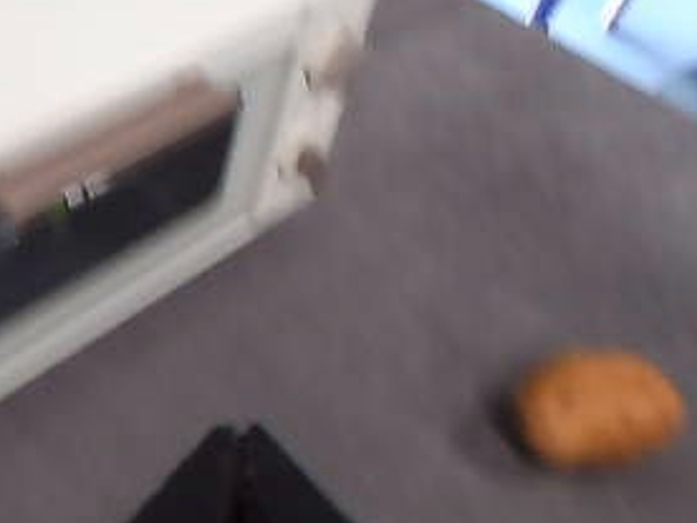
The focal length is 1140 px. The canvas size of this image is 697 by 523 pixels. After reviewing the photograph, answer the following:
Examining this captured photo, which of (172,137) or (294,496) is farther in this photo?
(172,137)

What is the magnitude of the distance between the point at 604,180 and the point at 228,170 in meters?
0.34

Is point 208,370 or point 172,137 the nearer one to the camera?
point 172,137

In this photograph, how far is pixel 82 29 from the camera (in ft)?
1.69

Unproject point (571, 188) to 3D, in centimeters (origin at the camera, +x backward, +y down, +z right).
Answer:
(-85.5, -5.4, 16.2)

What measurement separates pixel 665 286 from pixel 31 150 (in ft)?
1.59

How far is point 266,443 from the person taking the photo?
126 millimetres

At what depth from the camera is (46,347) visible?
23.47 inches

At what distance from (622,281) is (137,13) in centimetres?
40.7

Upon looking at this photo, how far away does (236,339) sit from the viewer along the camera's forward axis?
0.68 m

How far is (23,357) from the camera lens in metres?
0.58

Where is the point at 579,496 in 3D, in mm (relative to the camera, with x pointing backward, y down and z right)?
(-657, 130, 127)

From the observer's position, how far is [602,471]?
2.213ft

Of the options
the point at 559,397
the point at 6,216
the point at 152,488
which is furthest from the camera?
the point at 559,397

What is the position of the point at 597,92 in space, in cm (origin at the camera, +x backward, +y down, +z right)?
(-95.4, -13.8, 20.1)

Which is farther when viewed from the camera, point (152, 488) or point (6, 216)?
point (152, 488)

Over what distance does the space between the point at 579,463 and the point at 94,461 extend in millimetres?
267

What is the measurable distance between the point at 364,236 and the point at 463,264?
0.07 m

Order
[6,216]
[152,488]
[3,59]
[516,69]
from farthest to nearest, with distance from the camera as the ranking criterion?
[516,69] → [152,488] → [3,59] → [6,216]

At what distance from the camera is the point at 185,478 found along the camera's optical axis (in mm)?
114

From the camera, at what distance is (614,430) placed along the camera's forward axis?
2.098 feet

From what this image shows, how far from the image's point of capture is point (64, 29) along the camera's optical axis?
51.0 cm

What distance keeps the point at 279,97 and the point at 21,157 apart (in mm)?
199
